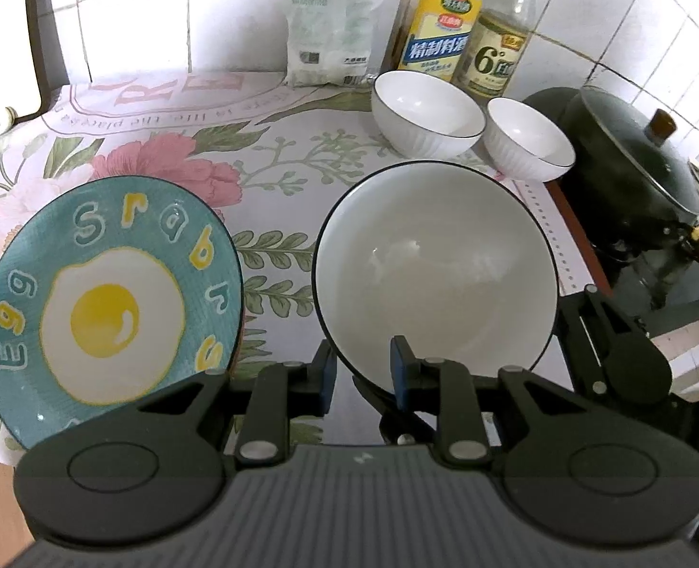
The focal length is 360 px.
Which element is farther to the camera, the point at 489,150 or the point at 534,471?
the point at 489,150

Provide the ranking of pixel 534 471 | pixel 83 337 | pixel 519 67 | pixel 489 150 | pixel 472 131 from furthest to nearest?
1. pixel 519 67
2. pixel 489 150
3. pixel 472 131
4. pixel 83 337
5. pixel 534 471

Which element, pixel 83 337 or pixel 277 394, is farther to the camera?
pixel 83 337

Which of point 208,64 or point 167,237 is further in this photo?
point 208,64

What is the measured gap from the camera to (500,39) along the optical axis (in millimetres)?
329

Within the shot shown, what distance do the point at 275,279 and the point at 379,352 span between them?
4.76 inches

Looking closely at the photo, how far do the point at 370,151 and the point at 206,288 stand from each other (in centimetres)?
22.3

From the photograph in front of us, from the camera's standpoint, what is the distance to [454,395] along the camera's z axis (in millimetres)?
82

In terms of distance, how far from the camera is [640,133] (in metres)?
0.32

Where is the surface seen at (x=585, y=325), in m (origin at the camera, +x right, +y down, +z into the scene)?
(0.131, 0.025, 0.167)

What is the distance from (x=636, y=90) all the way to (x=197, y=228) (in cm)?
76.3

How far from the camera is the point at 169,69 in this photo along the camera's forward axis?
36.3 centimetres

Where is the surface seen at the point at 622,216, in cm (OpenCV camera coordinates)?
(33.9, -7.9, 34.2)

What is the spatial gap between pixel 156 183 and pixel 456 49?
1.170 feet

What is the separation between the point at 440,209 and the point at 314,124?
23.0 cm

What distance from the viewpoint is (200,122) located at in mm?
327

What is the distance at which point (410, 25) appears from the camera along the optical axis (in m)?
0.33

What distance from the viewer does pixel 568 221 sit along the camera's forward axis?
0.36m

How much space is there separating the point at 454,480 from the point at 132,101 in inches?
18.30

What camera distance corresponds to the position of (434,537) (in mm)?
41

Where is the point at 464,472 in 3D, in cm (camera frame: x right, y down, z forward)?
(2.0, 3.4, 5.5)

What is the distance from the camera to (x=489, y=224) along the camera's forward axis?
0.18m

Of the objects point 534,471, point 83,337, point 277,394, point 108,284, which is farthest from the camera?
point 108,284
